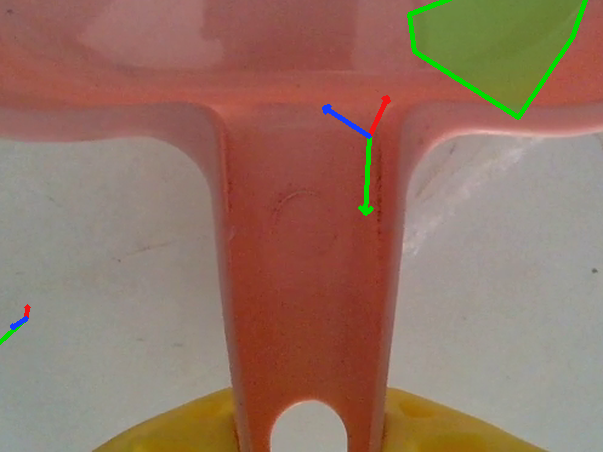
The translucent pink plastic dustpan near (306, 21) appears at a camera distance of 92 millimeters.
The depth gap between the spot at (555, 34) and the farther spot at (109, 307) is 21 millimeters.
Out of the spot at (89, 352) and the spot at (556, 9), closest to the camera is the spot at (556, 9).
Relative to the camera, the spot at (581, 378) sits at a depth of 132 millimeters.
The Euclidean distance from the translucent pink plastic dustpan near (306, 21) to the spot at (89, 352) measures 92 millimeters.
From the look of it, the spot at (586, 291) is 121 millimeters from the camera.
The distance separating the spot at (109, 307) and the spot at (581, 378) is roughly 129 millimeters.
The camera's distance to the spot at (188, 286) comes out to 113 millimeters.
